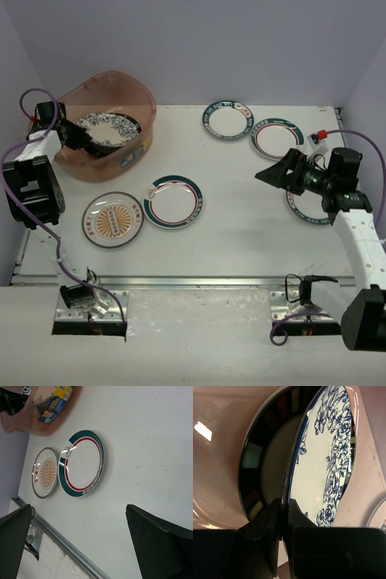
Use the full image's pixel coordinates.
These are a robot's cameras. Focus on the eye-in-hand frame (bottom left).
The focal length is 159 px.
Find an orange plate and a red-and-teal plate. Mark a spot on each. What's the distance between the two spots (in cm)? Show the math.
Orange plate: pixel (46, 472), depth ≈ 63.0 cm
Red-and-teal plate: pixel (82, 465), depth ≈ 48.1 cm
Difference in the image plane ≈ 14.4 cm
Depth difference = 63.0 - 48.1 = 14.9 cm
Distance = sqrt(difference in the image plane^2 + depth difference^2) = sqrt(14.4^2 + 14.9^2) = 20.7 cm
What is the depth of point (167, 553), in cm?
7.9
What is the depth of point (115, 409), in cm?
40.8
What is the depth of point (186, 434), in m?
0.282
